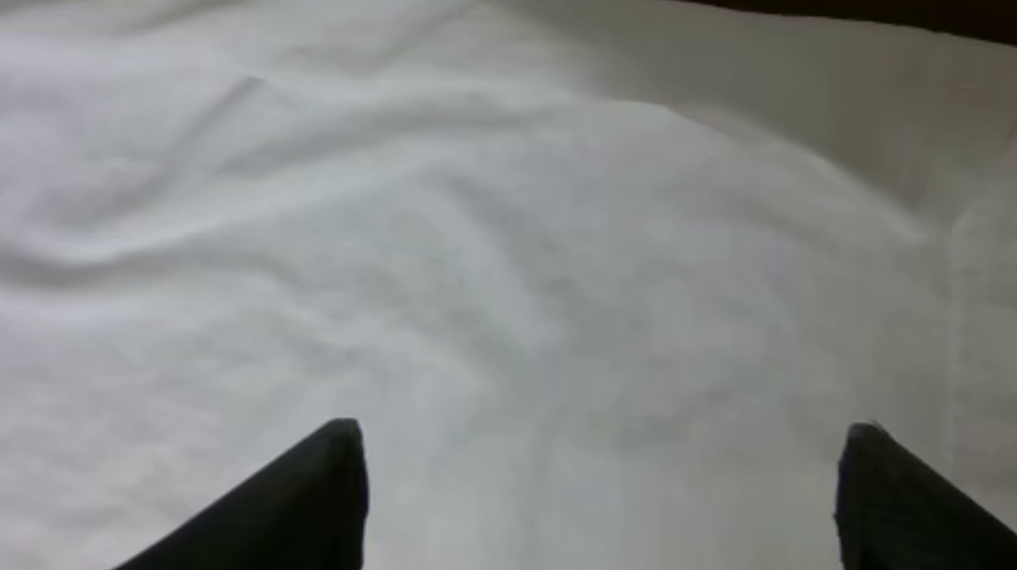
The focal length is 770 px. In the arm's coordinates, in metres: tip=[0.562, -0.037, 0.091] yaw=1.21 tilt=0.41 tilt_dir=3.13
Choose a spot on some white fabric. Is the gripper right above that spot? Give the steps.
White fabric: at (597, 231)
Where the gripper would land: (662, 324)
Gap right in the picture ≈ -0.017 m
Gap up in the picture ≈ 0.022 m
Picture right, in the arm's axes = (cos(yaw), sin(yaw)) = (cos(1.21), sin(1.21)) = (0.353, 0.936)
Picture up, in the arm's axes = (-sin(yaw), cos(yaw)) = (-0.936, 0.353)
Move = gap right × picture right + gap up × picture up = -0.017 × (0.353, 0.936) + 0.022 × (-0.936, 0.353) = (-0.027, -0.008) m
Goal = tip + move = (0.562, -0.037) + (-0.027, -0.008) = (0.535, -0.045) m
Distance to move = √((-0.027)² + (-0.008)²) = 0.028 m
Lined up (within 0.02 m)? 0.028 ≥ 0.02, so no
